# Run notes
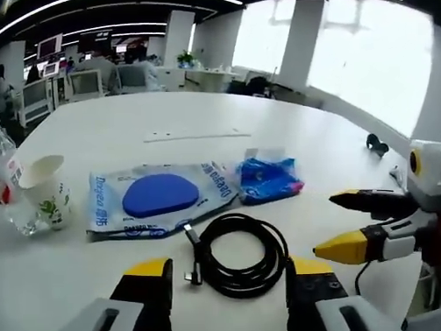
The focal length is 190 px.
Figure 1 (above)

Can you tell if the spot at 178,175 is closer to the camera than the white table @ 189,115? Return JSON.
{"estimate": true}
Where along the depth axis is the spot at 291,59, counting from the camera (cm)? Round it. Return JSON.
{"estimate_cm": 263}
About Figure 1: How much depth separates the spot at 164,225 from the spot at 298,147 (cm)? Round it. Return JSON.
{"estimate_cm": 31}
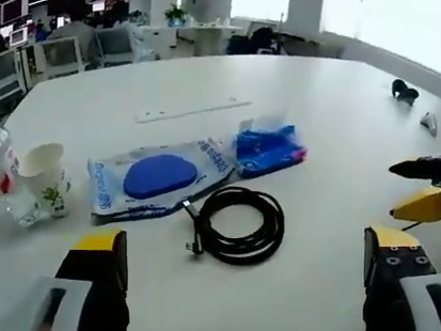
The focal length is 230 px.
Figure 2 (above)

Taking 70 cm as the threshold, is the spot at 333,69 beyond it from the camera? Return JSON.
{"estimate": true}
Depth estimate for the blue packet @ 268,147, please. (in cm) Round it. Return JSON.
{"estimate_cm": 39}
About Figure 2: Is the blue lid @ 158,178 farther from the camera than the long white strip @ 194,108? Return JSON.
{"estimate": false}
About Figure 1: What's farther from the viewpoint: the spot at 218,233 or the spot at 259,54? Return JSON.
{"estimate": "spot at 259,54"}
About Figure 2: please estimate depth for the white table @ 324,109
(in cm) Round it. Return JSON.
{"estimate_cm": 58}
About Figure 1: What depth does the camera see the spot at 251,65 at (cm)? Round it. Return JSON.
{"estimate_cm": 361}
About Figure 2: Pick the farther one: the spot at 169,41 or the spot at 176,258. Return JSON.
{"estimate": "spot at 169,41"}
